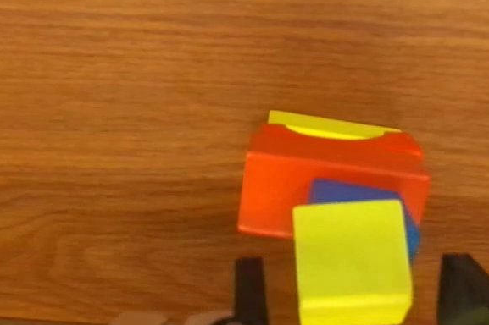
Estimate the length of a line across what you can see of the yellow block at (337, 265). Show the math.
Physical size ≈ 3.0 cm
Opposite edges: (297, 268), (408, 261)
Size in pixels = √((408 − 297)² + (268 − 261)²) = 111 px
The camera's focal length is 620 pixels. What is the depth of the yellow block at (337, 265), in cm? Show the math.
Depth = focal length × physical size / size in pixels = 620 × 3.0 / 111 = 16.8 cm
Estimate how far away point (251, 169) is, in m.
0.20
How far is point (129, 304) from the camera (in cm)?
33.4
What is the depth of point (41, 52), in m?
0.29
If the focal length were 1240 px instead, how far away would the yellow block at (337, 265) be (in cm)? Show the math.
Depth = focal length × physical size / size in pixels = 1240 × 3.0 / 111 = 33.5 cm
